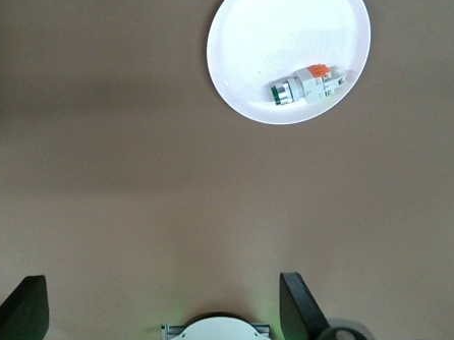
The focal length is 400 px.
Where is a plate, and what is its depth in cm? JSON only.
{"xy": [294, 16], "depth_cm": 44.1}
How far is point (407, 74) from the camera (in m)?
0.477
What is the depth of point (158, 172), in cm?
53.7
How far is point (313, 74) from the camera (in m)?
0.450
